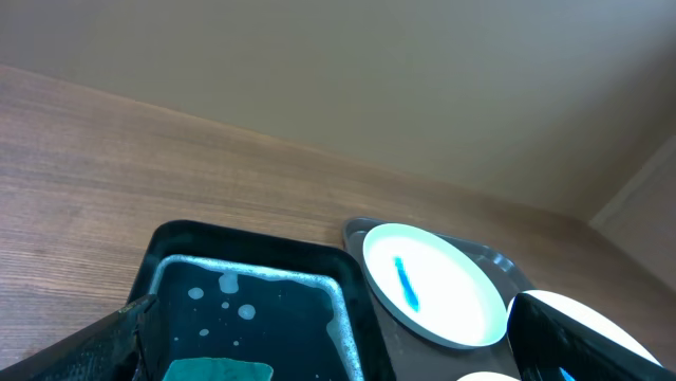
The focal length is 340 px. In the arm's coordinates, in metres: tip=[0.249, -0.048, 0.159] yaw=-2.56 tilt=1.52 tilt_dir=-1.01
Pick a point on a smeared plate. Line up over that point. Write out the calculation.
Smeared plate: pixel (458, 319)
Where the gripper would land: below the picture
Gap right in the picture ≈ 0.218 m
Gap up in the picture ≈ 0.201 m
Picture right, in the arm's axes = (cos(yaw), sin(yaw)) = (cos(-2.56), sin(-2.56)) = (-0.836, -0.549)
Picture up, in the arm's axes = (-sin(yaw), cos(yaw)) = (0.549, -0.836)
Move = gap right × picture right + gap up × picture up = 0.218 × (-0.836, -0.549) + 0.201 × (0.549, -0.836) = (-0.072, -0.288) m
Target = tip + move = (0.249, -0.048) + (-0.072, -0.288) = (0.177, -0.336) m
Length of the move = √((-0.072)² + (-0.288)²) = 0.297 m
Lined up to begin with (within 0.02 m)? 0.297 ≥ 0.02, so no
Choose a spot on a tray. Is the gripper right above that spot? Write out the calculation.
Tray: pixel (311, 333)
Where the gripper would land: below the picture
Gap right in the picture ≈ 0.045 m
Gap up in the picture ≈ 0.129 m
Picture right, in the arm's axes = (cos(yaw), sin(yaw)) = (cos(-2.56), sin(-2.56)) = (-0.836, -0.549)
Picture up, in the arm's axes = (-sin(yaw), cos(yaw)) = (0.549, -0.836)
Move = gap right × picture right + gap up × picture up = 0.045 × (-0.836, -0.549) + 0.129 × (0.549, -0.836) = (0.033, -0.133) m
Target = tip + move = (0.249, -0.048) + (0.033, -0.133) = (0.282, -0.181) m
Length of the move = √(0.033² + (-0.133)²) = 0.137 m
Lined up (within 0.02 m)? 0.137 ≥ 0.02, so no
